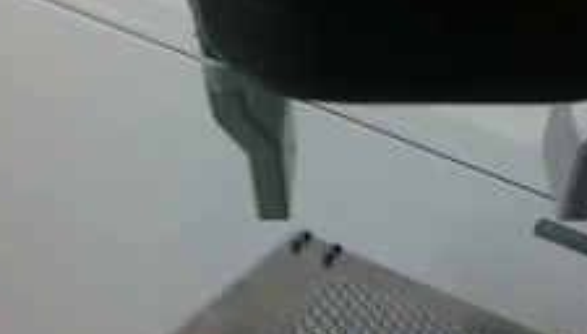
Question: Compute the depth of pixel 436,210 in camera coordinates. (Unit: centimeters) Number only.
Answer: 113.8

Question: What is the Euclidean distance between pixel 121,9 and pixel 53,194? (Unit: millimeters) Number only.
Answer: 321

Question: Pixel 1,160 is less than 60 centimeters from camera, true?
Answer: no

